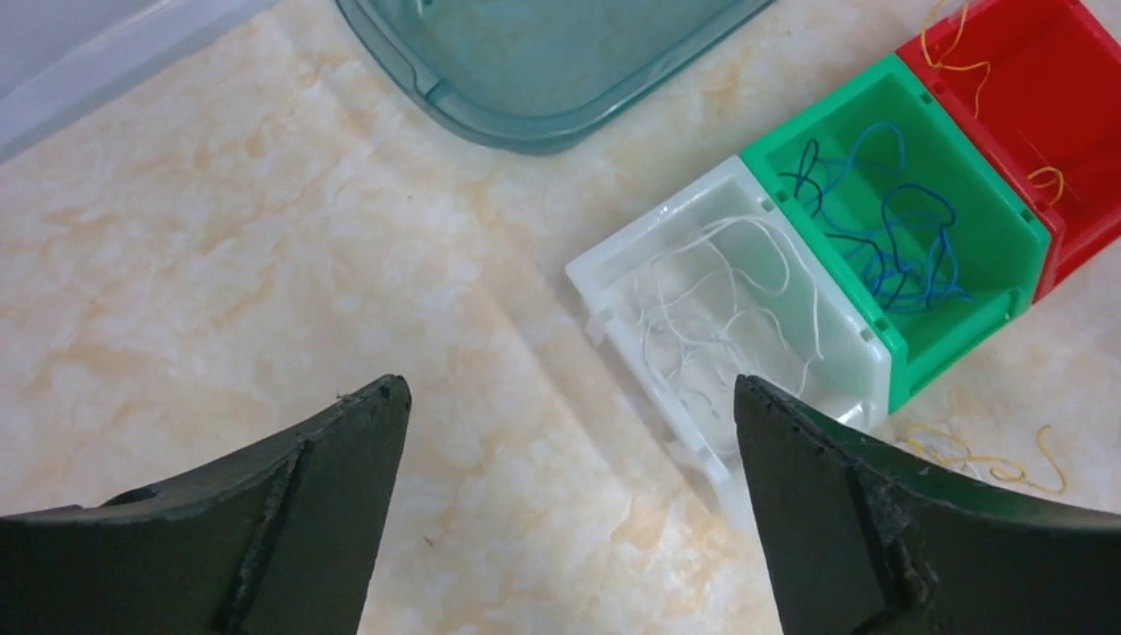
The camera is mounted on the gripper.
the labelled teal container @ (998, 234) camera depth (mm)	335
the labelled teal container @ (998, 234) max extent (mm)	181
